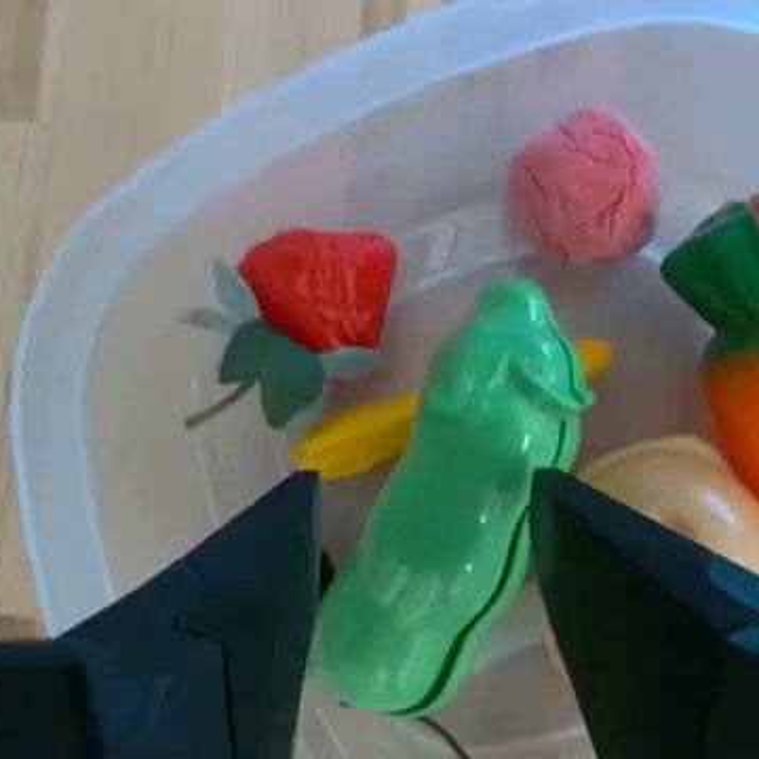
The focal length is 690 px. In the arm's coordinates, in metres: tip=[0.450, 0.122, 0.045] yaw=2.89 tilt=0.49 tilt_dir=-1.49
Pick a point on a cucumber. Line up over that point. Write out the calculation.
Cucumber: at (466, 490)
Going straight down, the gripper lands at: (437, 496)
Gap right in the image ≈ 0.005 m
Gap up in the image ≈ 0.001 m
Image right, in the arm's axes = (cos(yaw), sin(yaw)) = (cos(2.89), sin(2.89)) = (-0.969, 0.249)
Image up, in the arm's axes = (-sin(yaw), cos(yaw)) = (-0.249, -0.969)
Move = gap right * image right + gap up * image up = 0.005 * (-0.969, 0.249) + 0.001 * (-0.249, -0.969) = (-0.005, 0.000) m
New position = tip + move = (0.450, 0.122) + (-0.005, 0.000) = (0.445, 0.122) m
Length of the move = sqrt((-0.005)^2 + 0.000^2) = 0.005 m
Lined up to begin with (within 0.02 m)? 0.005 < 0.02, so yes
